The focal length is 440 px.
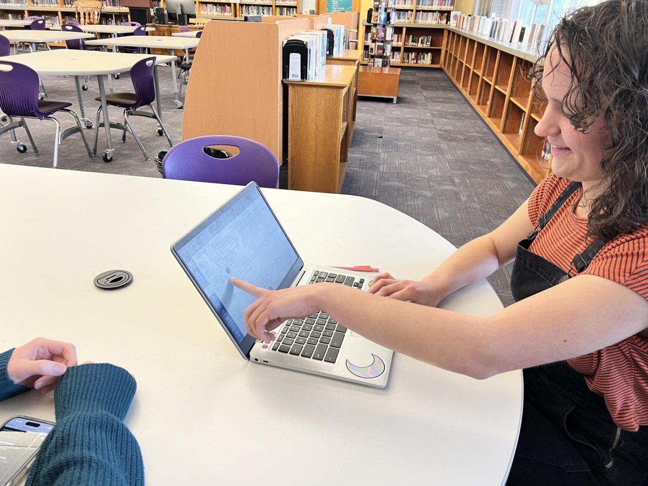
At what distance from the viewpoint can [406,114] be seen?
18.9ft

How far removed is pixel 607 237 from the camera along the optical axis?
0.66 m

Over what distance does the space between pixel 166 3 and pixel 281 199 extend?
9108 millimetres

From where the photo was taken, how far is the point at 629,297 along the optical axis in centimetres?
58

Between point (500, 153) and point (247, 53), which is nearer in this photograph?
point (247, 53)

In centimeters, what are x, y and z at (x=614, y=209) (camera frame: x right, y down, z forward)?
(41, -5, 63)

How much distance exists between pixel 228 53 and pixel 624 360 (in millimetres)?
2469

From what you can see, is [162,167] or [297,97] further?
[297,97]

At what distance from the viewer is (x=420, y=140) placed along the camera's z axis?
4.71m

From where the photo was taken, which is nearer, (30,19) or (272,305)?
(272,305)

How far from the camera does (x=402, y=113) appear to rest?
5812 mm

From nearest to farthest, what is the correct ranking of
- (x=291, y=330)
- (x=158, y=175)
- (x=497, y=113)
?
(x=291, y=330), (x=158, y=175), (x=497, y=113)

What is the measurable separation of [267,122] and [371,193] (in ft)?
3.24

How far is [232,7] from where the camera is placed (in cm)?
896

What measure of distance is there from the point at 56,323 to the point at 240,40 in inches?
84.9

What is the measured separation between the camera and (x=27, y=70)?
122 inches

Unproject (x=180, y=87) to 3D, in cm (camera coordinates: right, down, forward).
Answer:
(-197, -213, 603)

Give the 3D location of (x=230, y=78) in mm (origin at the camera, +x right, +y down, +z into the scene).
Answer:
(-556, -979, 2609)

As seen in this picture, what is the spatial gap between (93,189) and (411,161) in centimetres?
314

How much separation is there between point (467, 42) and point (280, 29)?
5.86 m

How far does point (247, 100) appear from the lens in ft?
8.71

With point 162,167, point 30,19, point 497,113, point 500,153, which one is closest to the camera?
point 162,167

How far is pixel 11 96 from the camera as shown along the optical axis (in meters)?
3.18
